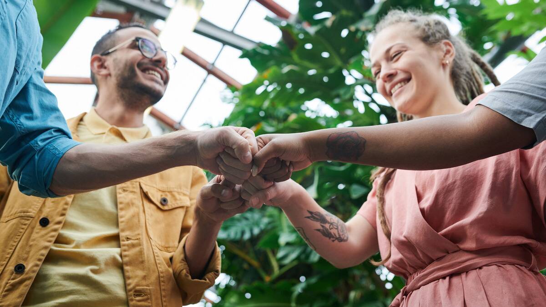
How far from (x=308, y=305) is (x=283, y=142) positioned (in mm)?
1938

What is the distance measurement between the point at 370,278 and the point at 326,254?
1.57m

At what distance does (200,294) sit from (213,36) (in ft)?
16.7

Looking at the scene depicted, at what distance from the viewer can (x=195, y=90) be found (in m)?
7.89

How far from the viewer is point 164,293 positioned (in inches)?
57.0

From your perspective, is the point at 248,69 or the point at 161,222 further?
the point at 248,69

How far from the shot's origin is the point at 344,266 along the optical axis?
159 cm

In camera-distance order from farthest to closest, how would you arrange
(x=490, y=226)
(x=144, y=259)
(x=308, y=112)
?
(x=308, y=112) → (x=144, y=259) → (x=490, y=226)

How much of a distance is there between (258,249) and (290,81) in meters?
1.44

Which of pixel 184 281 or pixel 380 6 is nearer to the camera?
pixel 184 281

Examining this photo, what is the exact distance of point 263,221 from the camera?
11.8 feet

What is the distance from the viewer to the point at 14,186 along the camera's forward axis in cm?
156

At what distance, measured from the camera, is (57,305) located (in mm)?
1284

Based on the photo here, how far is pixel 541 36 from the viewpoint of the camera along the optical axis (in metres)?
2.51

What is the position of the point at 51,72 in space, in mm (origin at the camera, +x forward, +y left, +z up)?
(7129, 3187, 1166)

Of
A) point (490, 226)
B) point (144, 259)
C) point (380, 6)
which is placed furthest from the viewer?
point (380, 6)

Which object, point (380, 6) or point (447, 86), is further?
point (380, 6)

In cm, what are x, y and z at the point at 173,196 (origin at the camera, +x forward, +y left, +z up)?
(169, 34, -15)

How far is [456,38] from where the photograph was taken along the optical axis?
1.86 m

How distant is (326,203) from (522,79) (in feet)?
6.97

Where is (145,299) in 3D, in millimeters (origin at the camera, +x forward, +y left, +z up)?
(1385, 357, -407)

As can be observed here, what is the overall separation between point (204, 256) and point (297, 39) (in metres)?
1.96

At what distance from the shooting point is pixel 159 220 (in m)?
1.61
